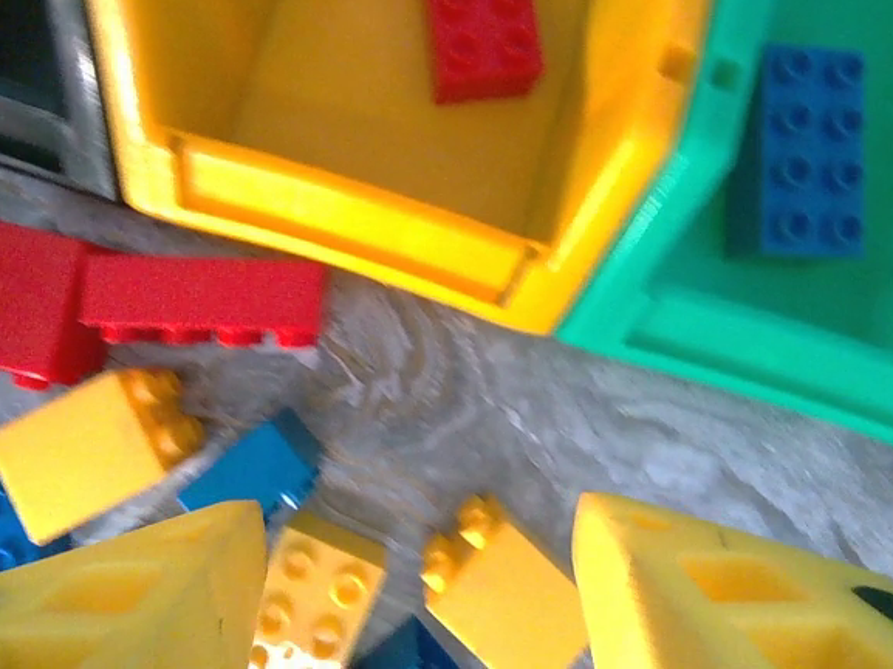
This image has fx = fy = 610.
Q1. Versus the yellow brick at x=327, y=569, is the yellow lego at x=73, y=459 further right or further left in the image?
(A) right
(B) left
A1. B

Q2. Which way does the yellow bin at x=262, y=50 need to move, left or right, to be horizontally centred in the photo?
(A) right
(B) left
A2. A

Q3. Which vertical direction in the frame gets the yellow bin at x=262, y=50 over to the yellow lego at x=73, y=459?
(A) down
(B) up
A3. A

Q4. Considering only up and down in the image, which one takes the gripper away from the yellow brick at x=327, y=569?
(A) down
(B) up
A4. B

